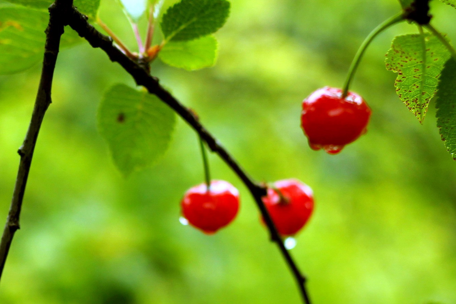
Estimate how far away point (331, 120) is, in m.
0.960
